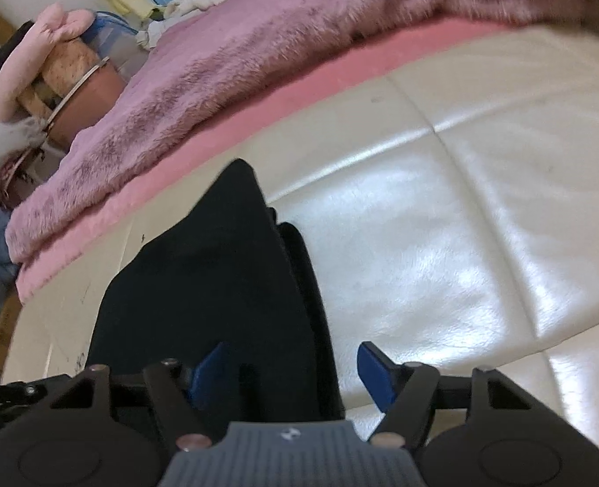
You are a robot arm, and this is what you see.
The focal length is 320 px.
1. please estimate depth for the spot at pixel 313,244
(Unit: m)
Roughly 0.238 meters.
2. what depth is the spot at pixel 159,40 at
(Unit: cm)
Close to 160.9 centimeters.
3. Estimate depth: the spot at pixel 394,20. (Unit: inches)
Depth: 14.0 inches.
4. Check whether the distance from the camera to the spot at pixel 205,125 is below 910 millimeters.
yes
